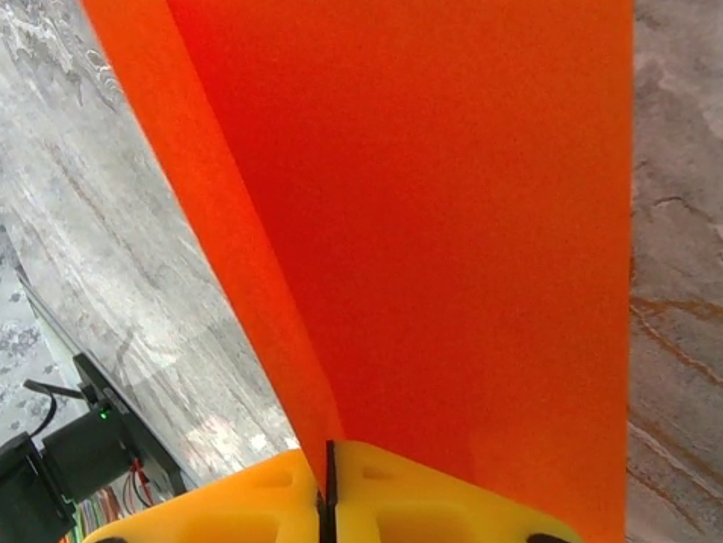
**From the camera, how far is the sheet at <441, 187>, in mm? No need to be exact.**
104 millimeters.

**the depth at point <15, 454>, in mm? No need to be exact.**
438 millimeters.

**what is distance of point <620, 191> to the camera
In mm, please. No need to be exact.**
85 millimeters.

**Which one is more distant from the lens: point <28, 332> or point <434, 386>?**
Point <28, 332>.

